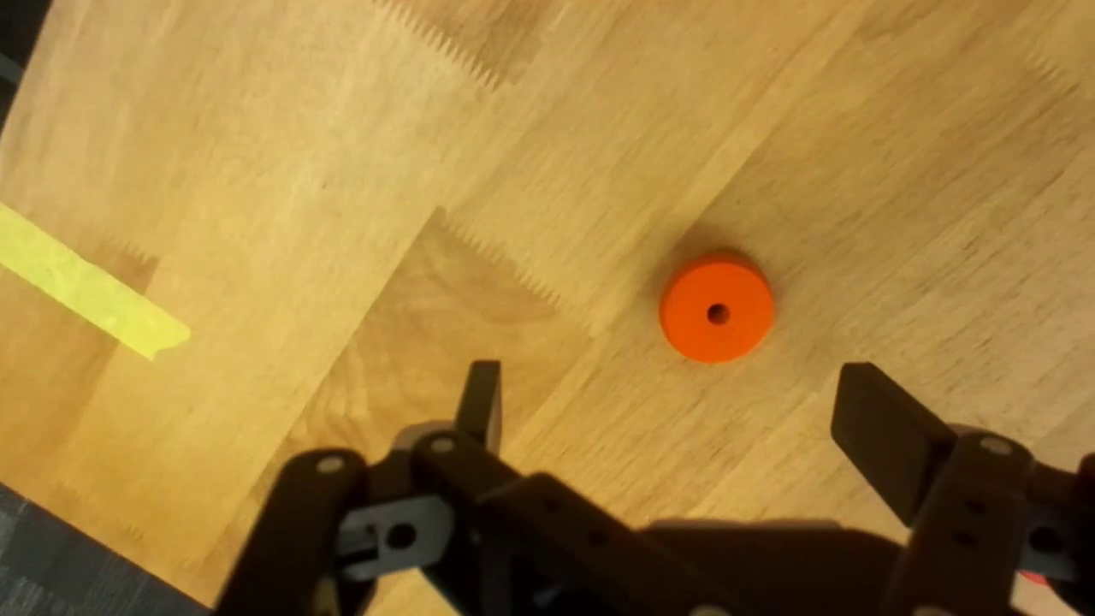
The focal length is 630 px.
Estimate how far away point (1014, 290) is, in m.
0.216
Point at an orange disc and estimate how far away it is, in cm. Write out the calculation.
Pixel: (716, 313)
Opposite edges: (663, 329), (768, 288)
Size in pixels = sqrt((768 - 663)**2 + (329 - 288)**2) = 113 px
True size ~ 3.6 cm
Depth = focal length * true size / size in pixels = 630 * 3.6 / 113 = 20.1 cm
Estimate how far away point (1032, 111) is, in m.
0.198
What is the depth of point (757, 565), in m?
0.088
